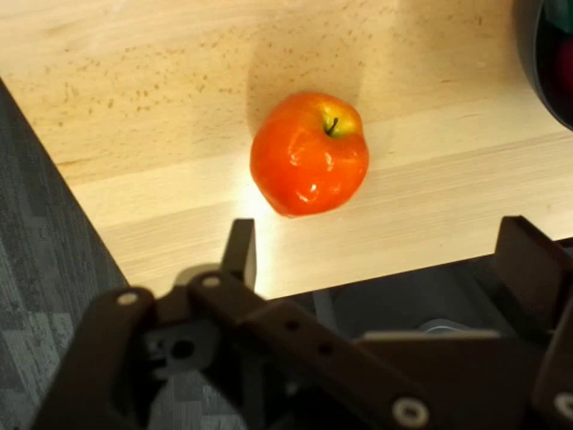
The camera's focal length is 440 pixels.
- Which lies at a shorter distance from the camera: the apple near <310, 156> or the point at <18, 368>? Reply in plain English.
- The apple near <310, 156> is nearer the lens.
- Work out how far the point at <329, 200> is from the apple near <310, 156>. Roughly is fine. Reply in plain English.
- Close to 3 centimeters.
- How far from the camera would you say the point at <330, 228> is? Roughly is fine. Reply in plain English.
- The depth is 38 centimeters.
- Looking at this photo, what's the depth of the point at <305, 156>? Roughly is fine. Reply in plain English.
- Somewhere near 25 centimeters.
